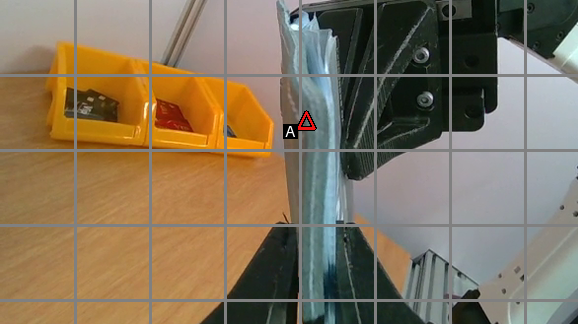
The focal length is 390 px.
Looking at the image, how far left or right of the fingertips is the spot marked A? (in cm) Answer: left 0.2
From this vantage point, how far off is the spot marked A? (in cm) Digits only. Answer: 7.7
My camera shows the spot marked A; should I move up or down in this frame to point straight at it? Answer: up
